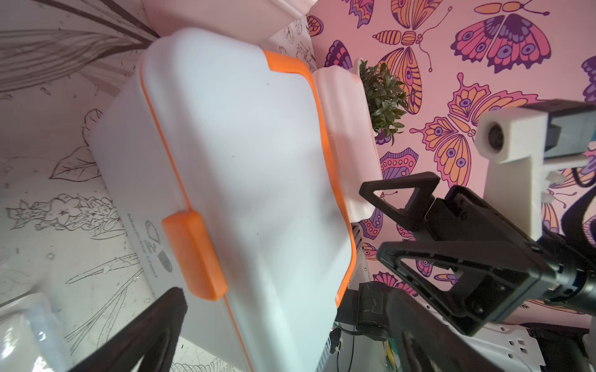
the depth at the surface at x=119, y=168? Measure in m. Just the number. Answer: 0.148
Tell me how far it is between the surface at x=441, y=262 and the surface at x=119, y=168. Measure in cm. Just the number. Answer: 23.3
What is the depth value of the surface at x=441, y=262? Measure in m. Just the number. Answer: 0.142
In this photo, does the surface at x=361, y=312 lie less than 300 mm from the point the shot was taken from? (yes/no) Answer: no
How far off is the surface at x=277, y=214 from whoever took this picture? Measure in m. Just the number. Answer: 0.129
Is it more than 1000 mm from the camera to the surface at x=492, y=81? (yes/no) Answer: no
